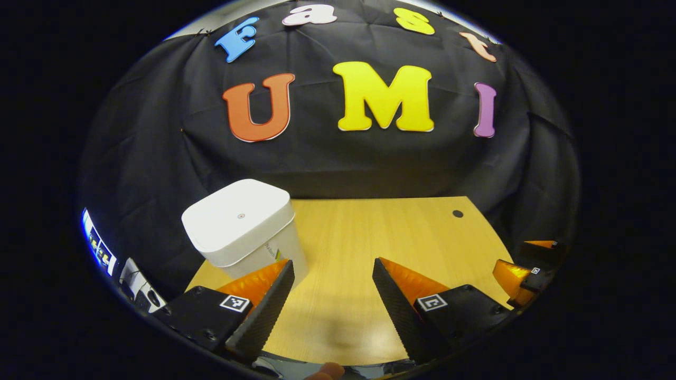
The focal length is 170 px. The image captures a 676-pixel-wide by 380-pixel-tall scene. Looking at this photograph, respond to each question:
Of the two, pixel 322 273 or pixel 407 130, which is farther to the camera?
pixel 407 130

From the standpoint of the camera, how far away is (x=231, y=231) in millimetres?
204

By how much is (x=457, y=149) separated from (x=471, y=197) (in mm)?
294

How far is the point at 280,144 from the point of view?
1.836ft

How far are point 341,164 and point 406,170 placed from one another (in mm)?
248

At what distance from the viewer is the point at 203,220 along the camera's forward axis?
0.226 m

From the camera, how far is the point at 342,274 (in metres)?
0.410

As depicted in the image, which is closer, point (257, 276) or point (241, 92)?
point (257, 276)

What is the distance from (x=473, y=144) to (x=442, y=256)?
50.9 centimetres

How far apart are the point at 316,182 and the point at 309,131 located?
0.224 metres

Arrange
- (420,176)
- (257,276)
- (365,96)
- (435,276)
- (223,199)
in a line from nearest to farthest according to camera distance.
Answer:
(257,276)
(223,199)
(435,276)
(365,96)
(420,176)

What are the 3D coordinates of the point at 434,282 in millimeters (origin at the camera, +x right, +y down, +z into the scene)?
(68, 71, 88)

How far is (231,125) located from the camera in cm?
52.0

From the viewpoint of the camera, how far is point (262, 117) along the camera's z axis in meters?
0.510

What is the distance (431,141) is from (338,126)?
340mm

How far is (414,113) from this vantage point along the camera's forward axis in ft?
1.529

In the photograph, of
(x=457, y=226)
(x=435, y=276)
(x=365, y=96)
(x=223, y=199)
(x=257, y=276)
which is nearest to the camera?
(x=257, y=276)

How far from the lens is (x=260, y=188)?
0.323 metres

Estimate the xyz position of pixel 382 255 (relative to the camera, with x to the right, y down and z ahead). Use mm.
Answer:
(133, 206, 456)

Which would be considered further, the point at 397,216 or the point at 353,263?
the point at 397,216

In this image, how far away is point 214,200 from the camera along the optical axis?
287 mm

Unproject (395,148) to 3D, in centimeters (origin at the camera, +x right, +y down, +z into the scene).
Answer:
(20.2, -18.0, 54.2)

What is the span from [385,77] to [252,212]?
575 mm
